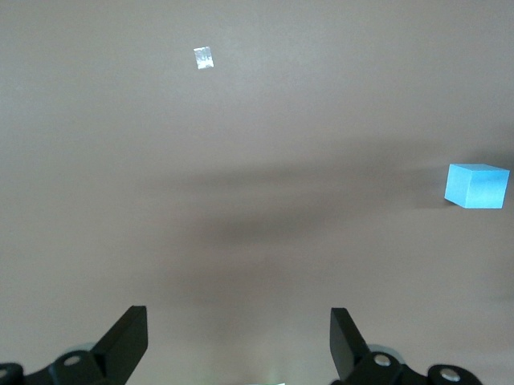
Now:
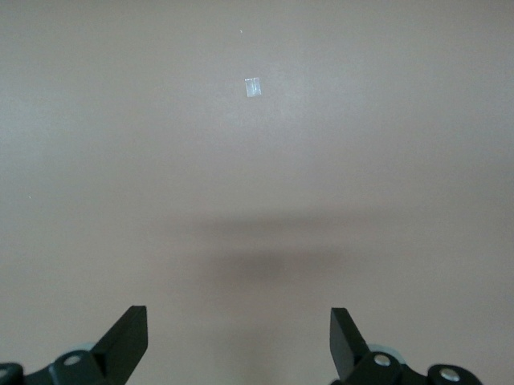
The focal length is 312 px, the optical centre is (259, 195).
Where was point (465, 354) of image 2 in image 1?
[424, 320]
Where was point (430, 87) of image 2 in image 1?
[396, 56]
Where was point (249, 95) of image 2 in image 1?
[200, 67]
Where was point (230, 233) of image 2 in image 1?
[189, 218]
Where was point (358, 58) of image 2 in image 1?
[319, 24]
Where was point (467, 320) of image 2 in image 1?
[426, 290]
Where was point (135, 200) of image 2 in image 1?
[83, 187]
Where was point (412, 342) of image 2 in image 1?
[375, 314]
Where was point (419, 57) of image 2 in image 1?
[384, 21]
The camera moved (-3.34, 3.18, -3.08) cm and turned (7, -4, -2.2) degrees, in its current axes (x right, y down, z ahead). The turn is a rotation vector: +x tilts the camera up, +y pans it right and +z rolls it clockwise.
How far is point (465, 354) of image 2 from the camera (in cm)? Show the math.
In image 1: (424, 320)
Lens distortion: small
Without the rotation = (424, 320) rotated by (-7, 4, 2.2) degrees = (458, 381)
Disparity in y = 381 - 354 = 27 px
Pixels from centre = 381 - 195 = 186 px
Depth = (focal length * move down - pixels from centre * move ahead) / disparity = (312 * 3.18 - 186 * (-3.08)) / 27 = (992.16 - (-572.88)) / 27 = 1565.04 / 27 = 58.0 cm
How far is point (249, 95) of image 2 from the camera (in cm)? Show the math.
In image 1: (200, 67)
Lens distortion: small
Without the rotation = (200, 67) rotated by (-7, 4, 2.2) degrees = (228, 109)
Disparity in x = 228 - 249 = -21 px
Pixels from centre = 228 - 259 = -31 px
Depth = (focal length * move right - pixels from centre * move ahead) / disparity = (312 * (-3.34) - (-31) * (-3.08)) / (-21) = (-1042.08 - 95.48) / (-21) = -1137.56 / (-21) = 54.2 cm
